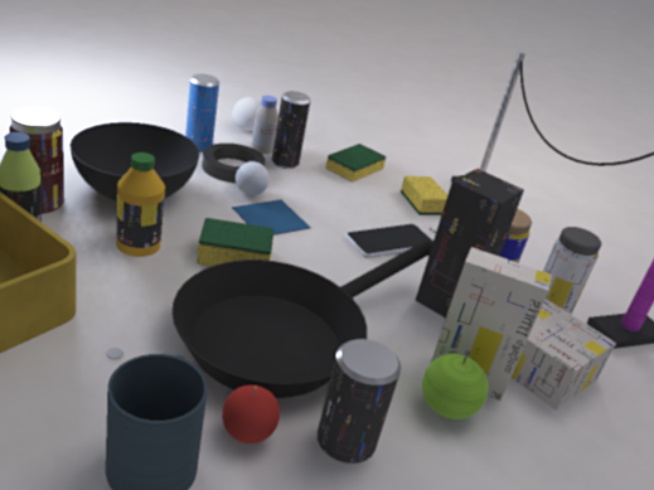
how far the can near column 202, row 110 from pixel column 292, row 148
[inches] Return JSON. -> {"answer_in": 6.9}
Compute the depth of the phone near column 386, row 239 in camera coordinates. [inches] Return JSON. -> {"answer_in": 45.2}
20 inches — is pixel column 471, row 241 closer than that to the camera? Return JSON. -> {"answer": false}
Between the ball near column 246, row 112 and pixel column 329, row 286, which is further from where the shot was taken? Return JSON. -> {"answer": "ball near column 246, row 112"}
What distance separates the can near column 202, row 110 from the camera in inches? Return JSON. -> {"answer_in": 49.8}
how about the mug near column 154, row 447, is it farther than 10 inches from the camera
Return JSON. -> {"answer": true}
